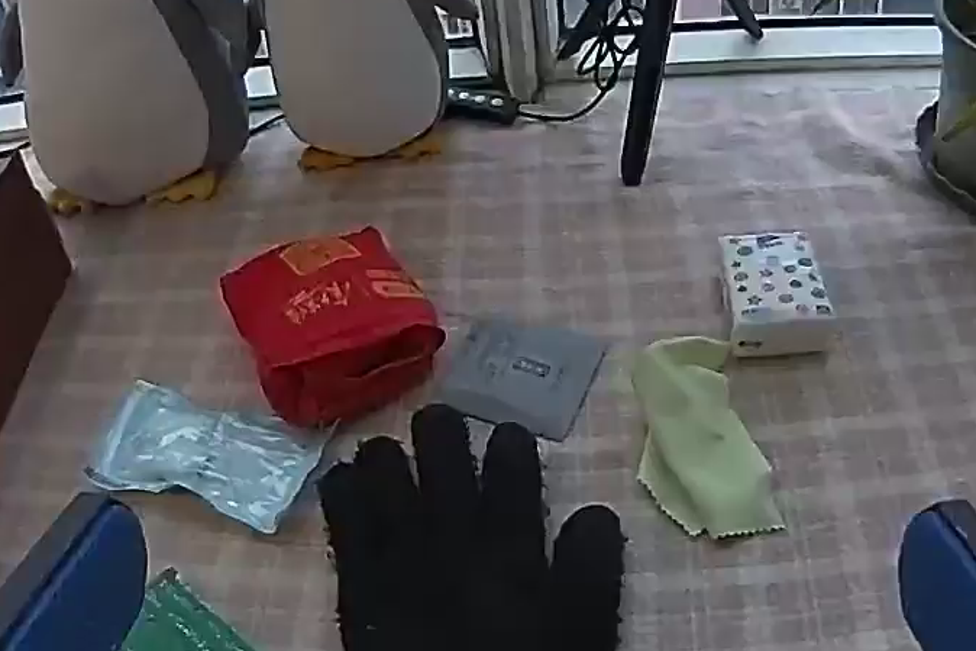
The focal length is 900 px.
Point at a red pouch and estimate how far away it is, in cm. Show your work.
Pixel: (342, 334)
Edge pixels: (256, 358), (418, 287)
Span in the image = √((418 - 256)² + (358 - 287)²) = 177 px
True span ≈ 9.7 cm
Distance = focal length × true span / span in the image = 900 × 9.7 / 177 = 49.3 cm
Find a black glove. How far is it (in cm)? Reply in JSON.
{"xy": [480, 647], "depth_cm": 33.0}
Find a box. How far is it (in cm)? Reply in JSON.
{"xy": [776, 300], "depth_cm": 45.6}
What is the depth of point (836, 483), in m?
0.397
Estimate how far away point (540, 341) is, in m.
0.485
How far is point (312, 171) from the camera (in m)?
0.641
